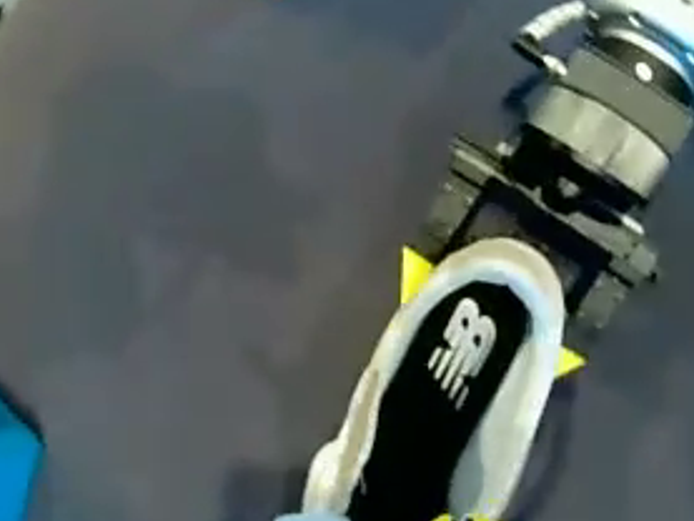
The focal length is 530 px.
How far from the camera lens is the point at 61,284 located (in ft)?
1.29

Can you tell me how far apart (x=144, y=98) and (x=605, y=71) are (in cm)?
35.0

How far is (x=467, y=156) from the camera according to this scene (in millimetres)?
283

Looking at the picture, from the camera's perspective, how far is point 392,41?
38.3 centimetres

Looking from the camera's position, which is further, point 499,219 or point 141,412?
point 141,412

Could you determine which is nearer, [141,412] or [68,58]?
[141,412]

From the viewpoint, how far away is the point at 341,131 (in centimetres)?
37.4

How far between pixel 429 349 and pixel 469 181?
0.317ft

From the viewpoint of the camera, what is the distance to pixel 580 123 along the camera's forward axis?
0.19m

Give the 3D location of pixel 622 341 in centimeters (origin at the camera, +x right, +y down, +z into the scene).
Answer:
(18.3, 5.3, 31.7)

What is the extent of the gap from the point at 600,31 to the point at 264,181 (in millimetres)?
242

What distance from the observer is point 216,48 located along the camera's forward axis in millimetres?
406

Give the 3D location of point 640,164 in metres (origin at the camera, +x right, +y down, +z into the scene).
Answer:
(0.115, -0.042, 0.187)

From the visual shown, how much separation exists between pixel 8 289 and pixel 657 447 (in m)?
0.54

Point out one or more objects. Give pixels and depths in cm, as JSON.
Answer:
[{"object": "shoe", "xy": [449, 389], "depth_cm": 29.4}]

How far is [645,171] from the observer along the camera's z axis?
188 mm

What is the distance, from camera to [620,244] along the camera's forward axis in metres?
0.25

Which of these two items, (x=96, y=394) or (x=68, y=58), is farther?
(x=68, y=58)
